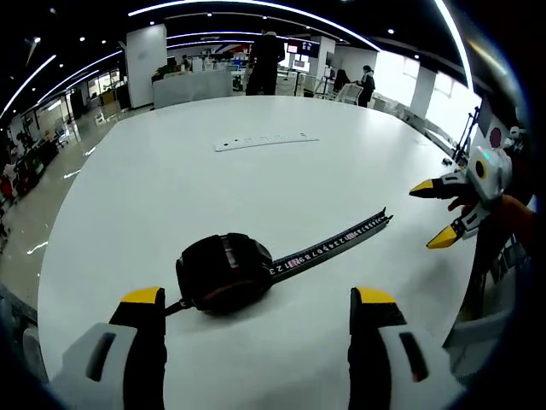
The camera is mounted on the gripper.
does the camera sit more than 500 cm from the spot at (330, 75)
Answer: nope
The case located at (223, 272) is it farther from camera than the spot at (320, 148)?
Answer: nope
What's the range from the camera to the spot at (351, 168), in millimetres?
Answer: 398 mm
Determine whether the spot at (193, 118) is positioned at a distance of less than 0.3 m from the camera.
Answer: nope
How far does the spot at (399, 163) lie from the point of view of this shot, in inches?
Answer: 19.0 in
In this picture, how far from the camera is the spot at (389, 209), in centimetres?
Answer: 30.9 cm
